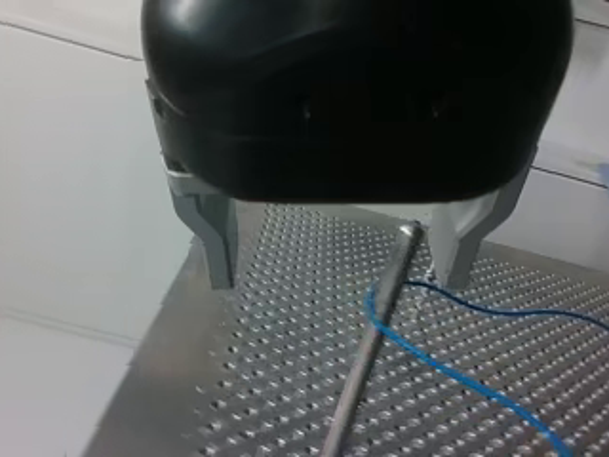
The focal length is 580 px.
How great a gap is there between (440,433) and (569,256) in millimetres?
1011

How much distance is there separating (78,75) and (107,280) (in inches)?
19.00

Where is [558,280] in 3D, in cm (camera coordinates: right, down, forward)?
(31.3, 6.5, 71.9)

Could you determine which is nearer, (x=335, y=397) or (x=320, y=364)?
(x=335, y=397)

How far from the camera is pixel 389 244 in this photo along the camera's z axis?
685 mm

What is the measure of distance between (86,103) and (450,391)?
1.025 m

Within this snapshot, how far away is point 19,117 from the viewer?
1223 millimetres

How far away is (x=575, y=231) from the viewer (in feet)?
4.106

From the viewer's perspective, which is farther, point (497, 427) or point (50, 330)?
point (50, 330)

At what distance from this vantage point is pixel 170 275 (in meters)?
1.377

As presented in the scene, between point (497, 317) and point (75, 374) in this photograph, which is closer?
point (497, 317)

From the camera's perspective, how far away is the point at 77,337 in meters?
1.420

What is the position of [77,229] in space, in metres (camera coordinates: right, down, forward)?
(-0.525, 0.002, 1.330)

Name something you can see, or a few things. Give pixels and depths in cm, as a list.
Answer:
- upright post (368,343): 29.5 cm

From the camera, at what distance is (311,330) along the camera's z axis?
0.466 metres

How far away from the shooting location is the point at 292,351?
433mm

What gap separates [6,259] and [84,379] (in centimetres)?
34.7

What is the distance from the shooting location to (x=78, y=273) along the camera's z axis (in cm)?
137.8
